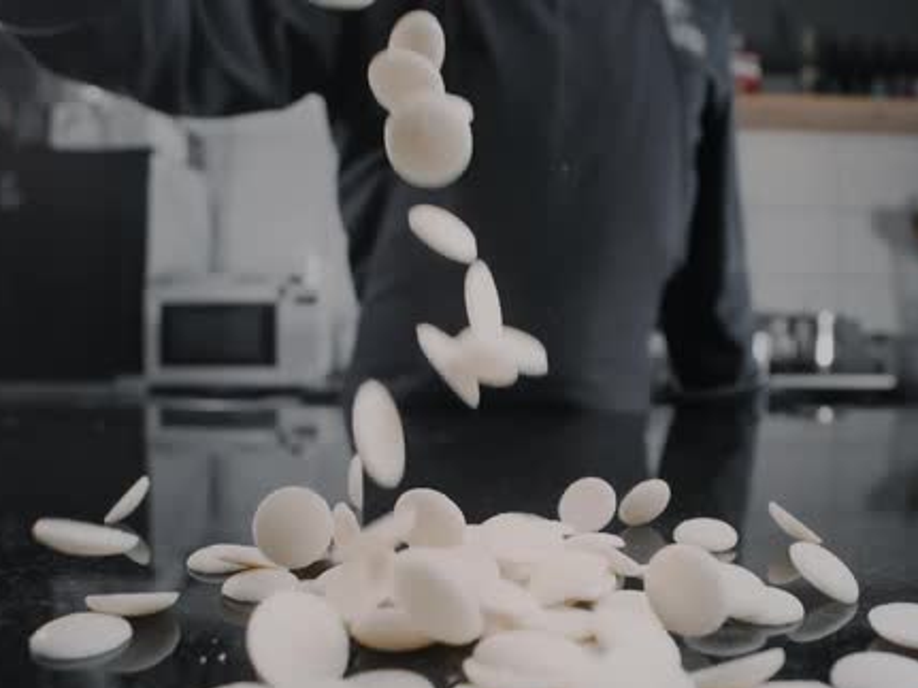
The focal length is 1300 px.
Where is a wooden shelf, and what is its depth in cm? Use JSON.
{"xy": [891, 116], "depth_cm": 344.9}
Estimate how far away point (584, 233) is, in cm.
193.6
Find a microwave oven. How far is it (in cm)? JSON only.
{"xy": [237, 333], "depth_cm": 311.7}
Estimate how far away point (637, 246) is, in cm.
196.8
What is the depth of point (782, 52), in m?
3.593
